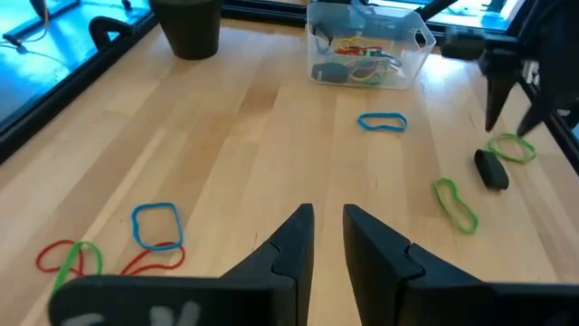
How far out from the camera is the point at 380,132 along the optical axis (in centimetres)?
42.2

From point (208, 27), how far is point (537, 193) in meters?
0.536

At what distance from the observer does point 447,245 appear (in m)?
0.310

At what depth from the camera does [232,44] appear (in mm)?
565

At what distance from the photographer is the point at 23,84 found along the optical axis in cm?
187.1

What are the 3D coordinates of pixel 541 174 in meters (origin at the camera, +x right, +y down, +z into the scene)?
(0.335, 0.011, 0.389)

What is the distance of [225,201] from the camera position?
1.083 ft

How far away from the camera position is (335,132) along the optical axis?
41.7 centimetres

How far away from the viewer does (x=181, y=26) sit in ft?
1.527

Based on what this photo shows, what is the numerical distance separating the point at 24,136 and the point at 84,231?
0.589ft

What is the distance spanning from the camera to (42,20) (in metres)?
2.428

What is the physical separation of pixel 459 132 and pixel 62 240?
20.23 inches

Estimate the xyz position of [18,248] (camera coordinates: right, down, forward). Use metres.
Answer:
(-0.263, 0.079, 0.279)

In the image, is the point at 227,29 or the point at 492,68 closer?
the point at 492,68

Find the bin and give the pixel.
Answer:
(366, 43)

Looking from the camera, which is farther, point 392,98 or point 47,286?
point 392,98

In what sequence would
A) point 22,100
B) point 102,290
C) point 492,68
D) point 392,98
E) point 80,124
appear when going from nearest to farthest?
point 102,290
point 492,68
point 80,124
point 392,98
point 22,100

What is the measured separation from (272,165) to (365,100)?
0.675 ft
